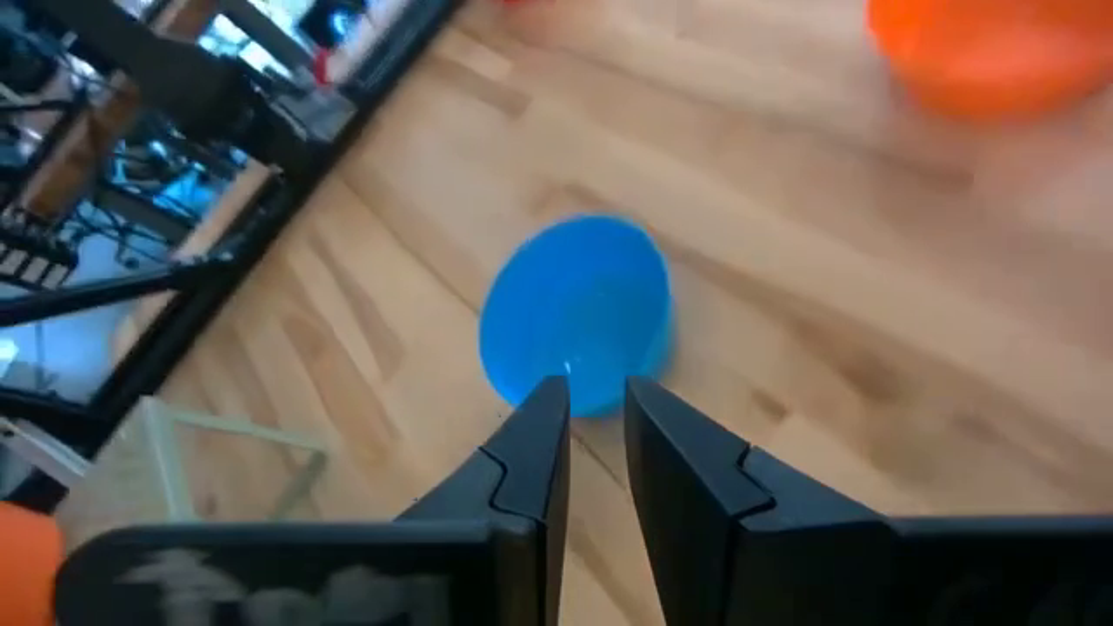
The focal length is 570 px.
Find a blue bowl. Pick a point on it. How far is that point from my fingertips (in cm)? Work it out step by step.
Where the fingertips would meet: pixel (609, 405), depth ≈ 10.9 cm
Blue bowl: pixel (578, 306), depth ≈ 36.6 cm
Forward = object depth - fingertip depth = 36.6 - 10.9 = 25.7 cm
Right of the fingertips ≈ 0.5 cm
Down from the fingertips ≈ -2.0 cm
Distance = √(forward² + right² + down²) = √(25.7² + 0.5² + (-2.0)²) = 25.8 cm
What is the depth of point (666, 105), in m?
0.400
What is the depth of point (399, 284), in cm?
47.3
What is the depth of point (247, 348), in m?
0.555
